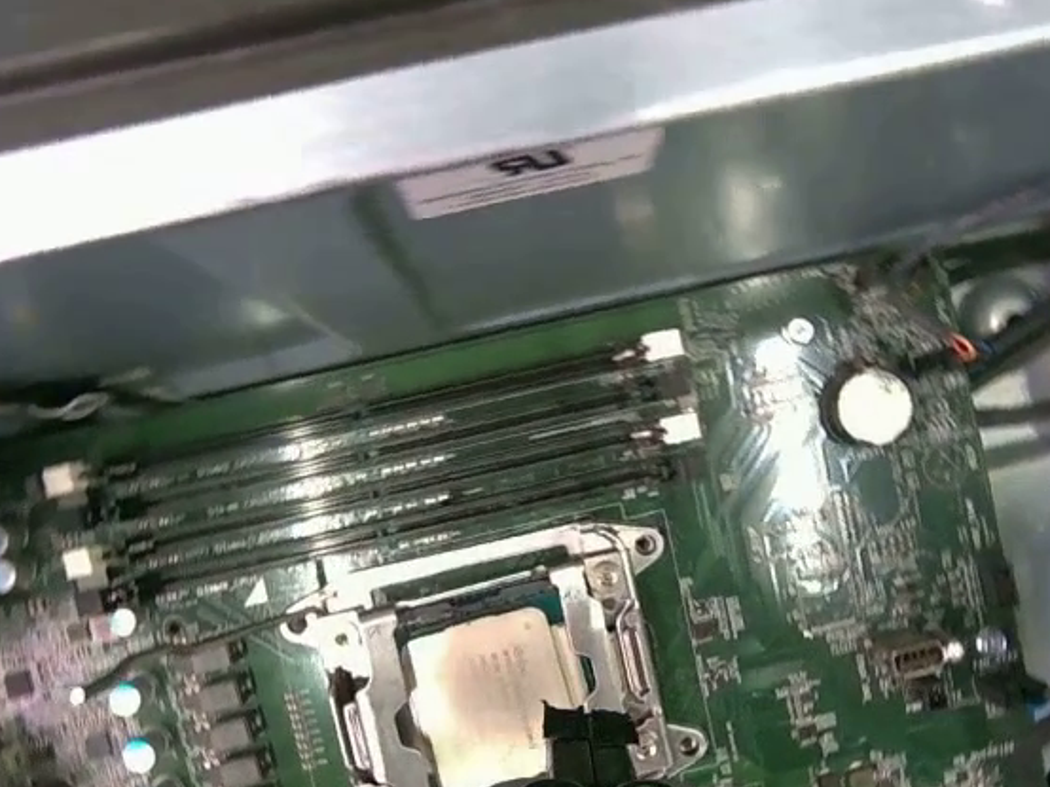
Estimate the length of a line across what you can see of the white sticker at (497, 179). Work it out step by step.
Actual size ≈ 3.0 cm
Opposite edges: (404, 199), (658, 145)
Size in the image = √((658 - 404)² + (199 - 145)²) = 260 px
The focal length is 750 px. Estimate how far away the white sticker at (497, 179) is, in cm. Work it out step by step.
Depth = focal length × actual size / size in the image = 750 × 3.0 / 260 = 8.7 cm
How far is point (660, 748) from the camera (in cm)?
19.9
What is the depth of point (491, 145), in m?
0.077
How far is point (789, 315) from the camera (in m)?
0.202
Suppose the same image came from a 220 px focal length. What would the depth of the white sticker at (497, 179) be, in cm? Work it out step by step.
Depth = focal length × actual size / size in the image = 220 × 3.0 / 260 = 2.5 cm
